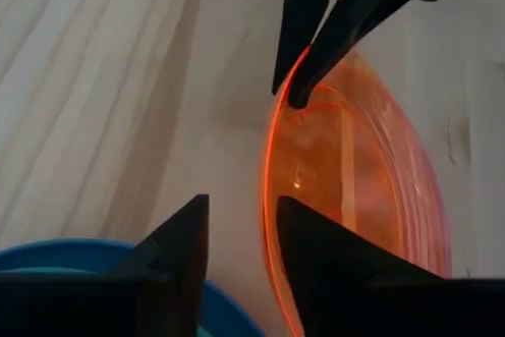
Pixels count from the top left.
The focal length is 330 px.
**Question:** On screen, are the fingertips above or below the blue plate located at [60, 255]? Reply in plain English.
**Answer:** In the frame, the fingertips are above the blue plate located at [60, 255].

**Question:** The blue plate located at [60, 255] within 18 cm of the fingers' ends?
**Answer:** Yes.

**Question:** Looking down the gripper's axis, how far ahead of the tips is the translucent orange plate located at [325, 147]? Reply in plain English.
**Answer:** The fingertips would draw level with the translucent orange plate located at [325, 147] after a forward move of 5.0 cm.

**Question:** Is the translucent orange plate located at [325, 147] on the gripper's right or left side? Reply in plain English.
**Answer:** The translucent orange plate located at [325, 147] lies to the gripper's right.

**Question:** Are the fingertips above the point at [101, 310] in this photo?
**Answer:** Yes.

